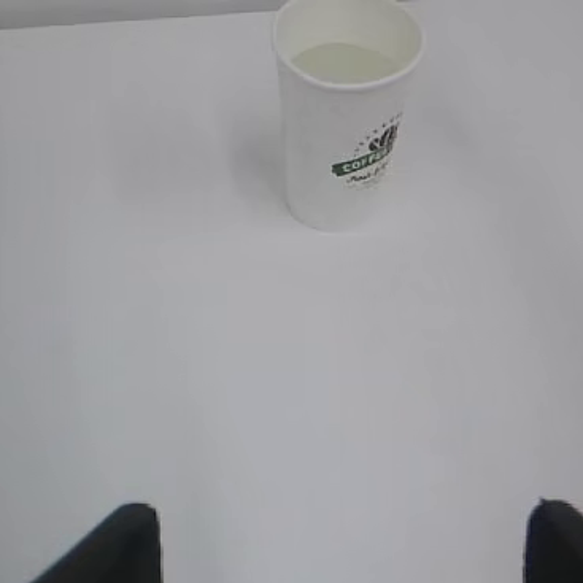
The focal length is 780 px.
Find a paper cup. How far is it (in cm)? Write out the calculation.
Pixel: (348, 54)
Edge pixels: (283, 115), (401, 115)
Apparent span = 401 - 283 = 118 px
Physical span ≈ 6.4 cm
Depth = focal length · physical span / apparent span = 780 · 6.4 / 118 = 42.3 cm
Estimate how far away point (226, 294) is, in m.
0.46
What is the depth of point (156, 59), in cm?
58.3
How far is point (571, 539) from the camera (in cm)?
10.3
